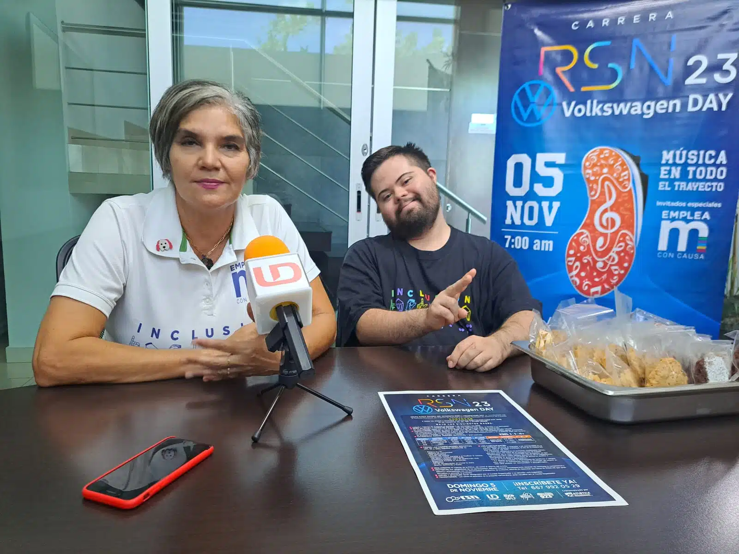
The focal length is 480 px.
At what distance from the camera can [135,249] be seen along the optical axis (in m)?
1.24

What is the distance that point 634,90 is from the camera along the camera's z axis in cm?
248

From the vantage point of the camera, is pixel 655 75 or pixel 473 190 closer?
pixel 655 75

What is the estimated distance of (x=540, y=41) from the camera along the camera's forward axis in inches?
103

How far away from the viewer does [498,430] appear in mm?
826

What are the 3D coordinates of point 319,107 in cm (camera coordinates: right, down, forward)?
(-34, -114, 321)

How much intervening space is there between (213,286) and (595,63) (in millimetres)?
2329

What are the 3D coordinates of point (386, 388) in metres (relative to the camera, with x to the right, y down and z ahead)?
(0.04, 0.24, 1.01)

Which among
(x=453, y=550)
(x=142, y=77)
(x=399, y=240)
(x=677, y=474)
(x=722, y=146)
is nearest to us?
(x=453, y=550)

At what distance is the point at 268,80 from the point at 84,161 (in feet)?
4.68

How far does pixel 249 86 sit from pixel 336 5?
2.51ft

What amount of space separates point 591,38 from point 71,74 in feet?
10.7

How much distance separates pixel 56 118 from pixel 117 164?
0.49m

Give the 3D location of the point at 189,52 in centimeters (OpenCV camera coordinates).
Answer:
(-113, -140, 299)

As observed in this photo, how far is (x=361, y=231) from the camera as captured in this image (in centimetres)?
329

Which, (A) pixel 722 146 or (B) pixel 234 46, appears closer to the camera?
(A) pixel 722 146

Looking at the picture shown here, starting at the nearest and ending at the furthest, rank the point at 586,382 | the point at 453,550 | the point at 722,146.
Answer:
the point at 453,550, the point at 586,382, the point at 722,146

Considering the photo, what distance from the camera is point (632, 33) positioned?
7.96ft

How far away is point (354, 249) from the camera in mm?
1859

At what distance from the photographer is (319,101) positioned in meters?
3.21

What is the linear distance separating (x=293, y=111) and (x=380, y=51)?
2.26 ft

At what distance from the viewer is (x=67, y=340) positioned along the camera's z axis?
101cm

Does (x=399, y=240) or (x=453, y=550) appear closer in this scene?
(x=453, y=550)
